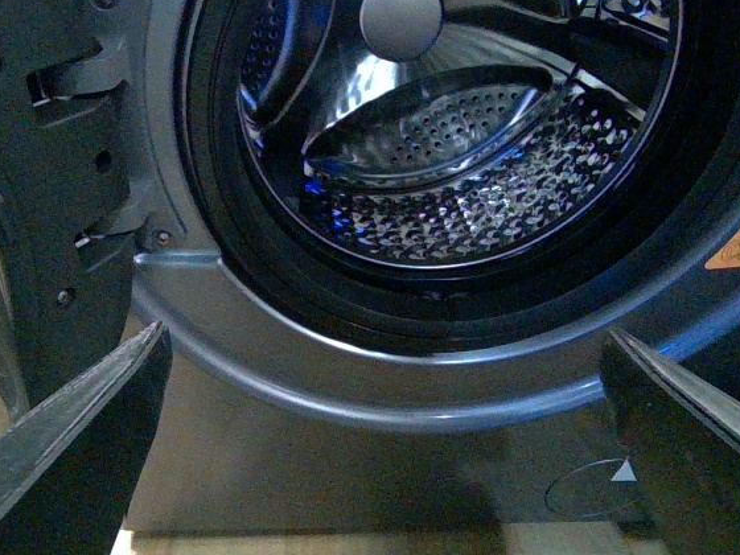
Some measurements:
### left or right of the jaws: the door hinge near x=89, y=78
Hmm, left.

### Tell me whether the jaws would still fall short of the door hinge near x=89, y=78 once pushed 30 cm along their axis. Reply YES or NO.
NO.

